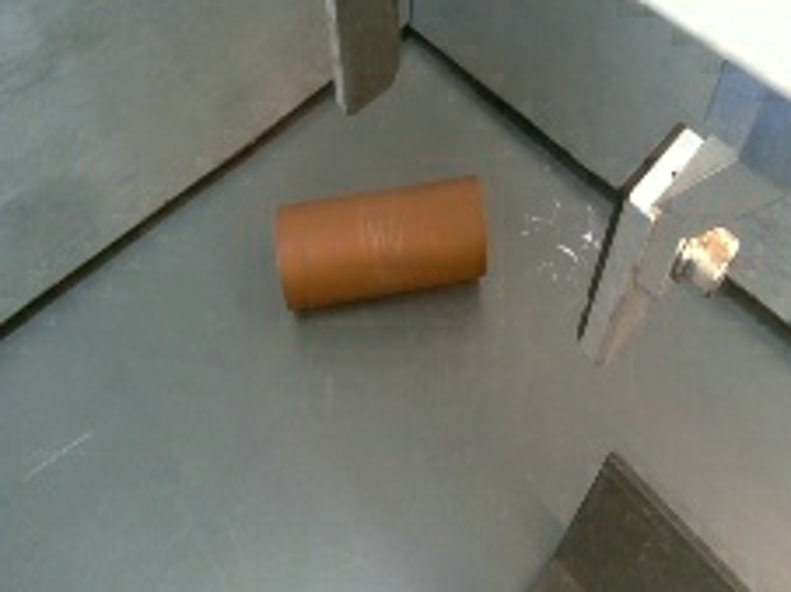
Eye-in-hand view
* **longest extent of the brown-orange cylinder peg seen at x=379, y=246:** 3.8 inches.
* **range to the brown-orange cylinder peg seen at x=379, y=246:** 10.3 inches.
